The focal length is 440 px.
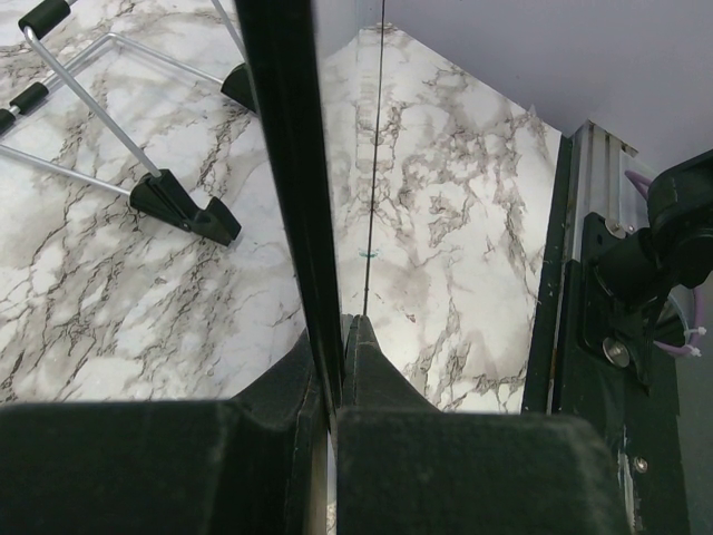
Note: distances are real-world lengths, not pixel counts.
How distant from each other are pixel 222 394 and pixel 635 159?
0.68 m

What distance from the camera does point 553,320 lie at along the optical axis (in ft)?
1.34

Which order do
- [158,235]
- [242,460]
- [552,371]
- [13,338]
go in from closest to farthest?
[242,460] → [13,338] → [158,235] → [552,371]

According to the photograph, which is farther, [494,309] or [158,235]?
[494,309]

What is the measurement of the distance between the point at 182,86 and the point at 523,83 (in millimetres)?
489

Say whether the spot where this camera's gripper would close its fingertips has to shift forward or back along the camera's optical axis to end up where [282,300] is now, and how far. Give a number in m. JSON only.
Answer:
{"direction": "forward", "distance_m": 0.161}

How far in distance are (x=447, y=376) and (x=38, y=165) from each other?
0.32 m

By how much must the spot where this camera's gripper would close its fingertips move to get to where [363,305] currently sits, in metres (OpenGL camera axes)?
(0.010, -0.006, -0.179)

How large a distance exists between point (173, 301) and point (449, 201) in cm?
27.8

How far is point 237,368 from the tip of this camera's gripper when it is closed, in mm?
149

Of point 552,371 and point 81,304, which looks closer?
point 81,304

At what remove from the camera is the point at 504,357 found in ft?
1.18

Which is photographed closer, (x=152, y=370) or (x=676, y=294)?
(x=152, y=370)

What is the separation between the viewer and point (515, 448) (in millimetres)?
30

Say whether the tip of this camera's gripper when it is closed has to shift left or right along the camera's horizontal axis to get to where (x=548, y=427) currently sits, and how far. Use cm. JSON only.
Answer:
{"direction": "right", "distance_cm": 2.0}

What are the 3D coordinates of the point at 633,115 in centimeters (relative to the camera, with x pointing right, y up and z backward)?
(39.2, 22.5, -61.7)

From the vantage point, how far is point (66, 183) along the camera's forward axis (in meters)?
0.30

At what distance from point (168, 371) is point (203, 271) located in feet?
0.24

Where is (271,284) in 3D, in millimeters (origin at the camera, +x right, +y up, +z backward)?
(-63, -9, -313)

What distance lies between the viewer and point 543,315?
1.330 feet

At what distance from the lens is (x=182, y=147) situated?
0.35 m

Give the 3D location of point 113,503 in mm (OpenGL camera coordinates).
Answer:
(-16, -15, -29)

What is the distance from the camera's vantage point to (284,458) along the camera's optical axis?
4.7cm

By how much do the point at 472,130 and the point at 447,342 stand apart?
0.30 m

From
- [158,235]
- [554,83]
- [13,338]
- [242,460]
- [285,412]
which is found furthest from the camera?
[554,83]

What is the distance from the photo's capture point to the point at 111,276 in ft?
0.90

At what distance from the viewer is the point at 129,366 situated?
0.824 ft
